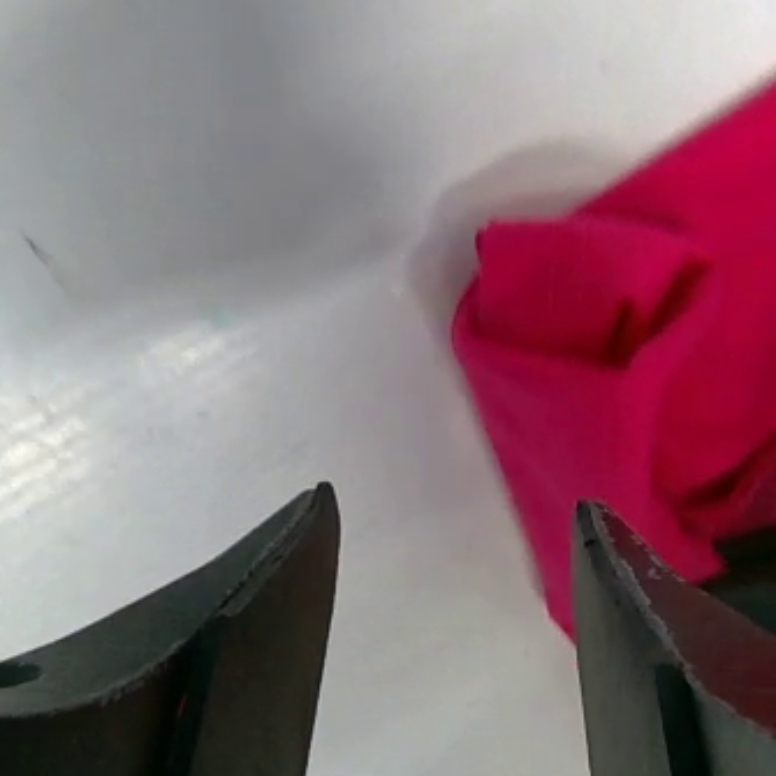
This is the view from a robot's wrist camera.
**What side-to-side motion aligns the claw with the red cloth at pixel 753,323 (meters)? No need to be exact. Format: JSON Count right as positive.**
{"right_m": 0.08}

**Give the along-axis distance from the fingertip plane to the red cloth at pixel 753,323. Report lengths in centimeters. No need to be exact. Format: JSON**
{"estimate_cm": 10}

